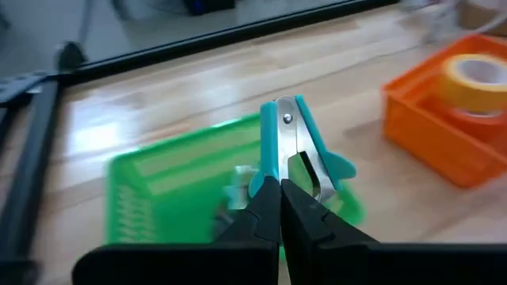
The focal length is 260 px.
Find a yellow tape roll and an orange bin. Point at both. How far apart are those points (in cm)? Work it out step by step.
Yellow tape roll: at (472, 90), depth ≈ 22.6 cm
Orange bin: at (456, 141), depth ≈ 20.0 cm
Difference in the image plane ≈ 5.8 cm
Depth difference = 22.6 - 20.0 = 2.6 cm
Total distance = √(difference in the image plane² + depth difference²) = √(5.8² + 2.6²) = 6.4 cm
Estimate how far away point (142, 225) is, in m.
0.188
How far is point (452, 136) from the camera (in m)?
0.200
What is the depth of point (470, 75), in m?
0.235
